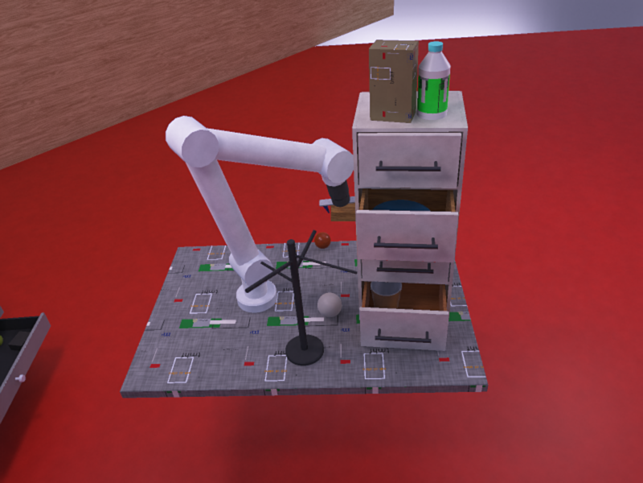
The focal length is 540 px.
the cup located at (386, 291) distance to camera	1.55 m
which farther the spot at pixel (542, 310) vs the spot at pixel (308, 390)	the spot at pixel (542, 310)
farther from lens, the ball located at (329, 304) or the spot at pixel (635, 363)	the spot at pixel (635, 363)
